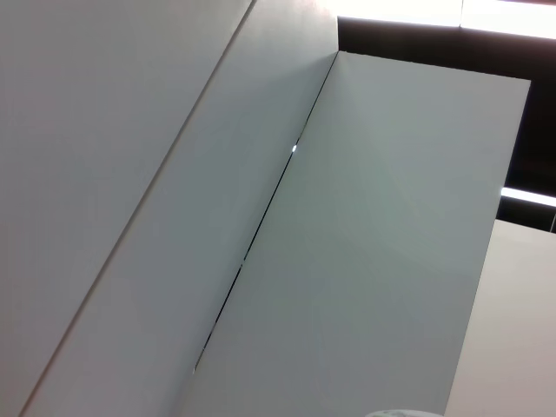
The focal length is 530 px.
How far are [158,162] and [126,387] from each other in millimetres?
297

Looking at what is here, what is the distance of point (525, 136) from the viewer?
11.039 ft

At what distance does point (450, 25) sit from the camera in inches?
107.12

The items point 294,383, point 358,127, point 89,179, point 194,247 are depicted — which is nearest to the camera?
point 89,179

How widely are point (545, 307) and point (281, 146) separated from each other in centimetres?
213.1

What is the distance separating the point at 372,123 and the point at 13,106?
2.556 ft

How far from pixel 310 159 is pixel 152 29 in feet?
1.86

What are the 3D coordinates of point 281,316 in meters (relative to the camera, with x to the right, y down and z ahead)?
(0.015, 0.184, 0.915)

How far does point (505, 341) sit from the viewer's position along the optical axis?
2525 millimetres

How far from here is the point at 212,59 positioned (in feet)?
2.15

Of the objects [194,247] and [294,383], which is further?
[294,383]

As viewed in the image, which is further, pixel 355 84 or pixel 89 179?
pixel 355 84

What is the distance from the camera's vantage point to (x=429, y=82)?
1.09 metres

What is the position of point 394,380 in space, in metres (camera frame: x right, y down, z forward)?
(0.192, 0.267, 0.834)

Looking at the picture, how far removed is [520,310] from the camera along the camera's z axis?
8.477 feet

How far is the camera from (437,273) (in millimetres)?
902

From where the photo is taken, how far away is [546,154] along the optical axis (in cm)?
341.8

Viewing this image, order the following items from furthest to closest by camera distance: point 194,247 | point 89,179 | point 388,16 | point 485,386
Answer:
point 388,16 → point 485,386 → point 194,247 → point 89,179

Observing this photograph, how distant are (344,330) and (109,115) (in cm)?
55.1

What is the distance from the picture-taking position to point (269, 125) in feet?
2.96

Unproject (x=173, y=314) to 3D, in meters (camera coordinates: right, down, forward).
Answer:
(-0.140, 0.148, 0.751)

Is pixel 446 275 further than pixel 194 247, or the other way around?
pixel 446 275

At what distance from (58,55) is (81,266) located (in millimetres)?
204
